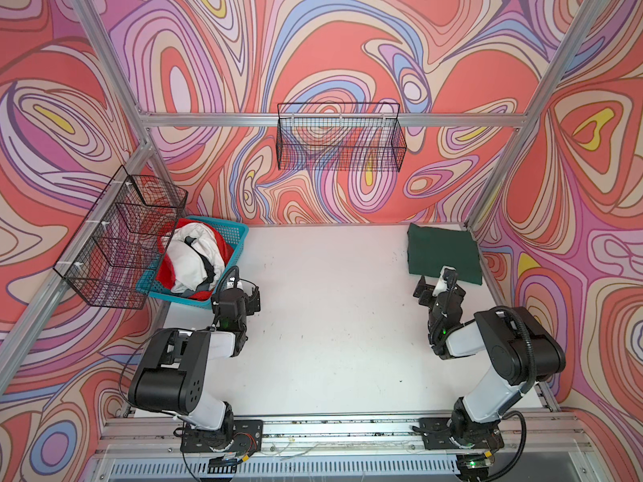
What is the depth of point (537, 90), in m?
0.88
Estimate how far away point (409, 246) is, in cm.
115.4
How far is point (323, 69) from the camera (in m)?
0.85
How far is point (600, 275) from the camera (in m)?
0.70
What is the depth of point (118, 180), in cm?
81.9
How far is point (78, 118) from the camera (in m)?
0.71
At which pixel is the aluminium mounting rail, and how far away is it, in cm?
(344, 450), 73.3 cm
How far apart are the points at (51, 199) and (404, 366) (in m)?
0.97
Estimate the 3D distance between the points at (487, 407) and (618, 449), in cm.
37.3
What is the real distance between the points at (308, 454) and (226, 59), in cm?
107.3
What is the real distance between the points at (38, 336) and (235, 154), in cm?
74.4
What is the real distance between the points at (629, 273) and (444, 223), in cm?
70.7
